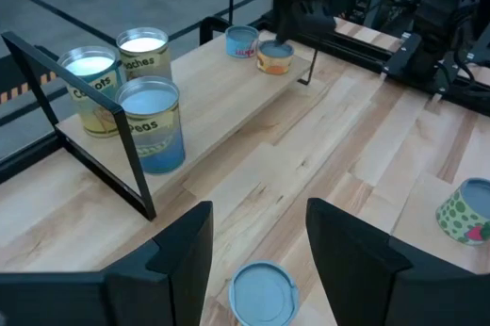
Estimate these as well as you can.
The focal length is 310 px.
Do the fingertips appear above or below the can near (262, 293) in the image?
Above.
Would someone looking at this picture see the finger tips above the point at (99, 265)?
Yes.
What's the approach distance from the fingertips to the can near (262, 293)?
13.0 cm.
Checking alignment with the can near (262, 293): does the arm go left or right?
Right.
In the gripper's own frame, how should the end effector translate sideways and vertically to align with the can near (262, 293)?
1.9 cm to the right, then 16.1 cm down.
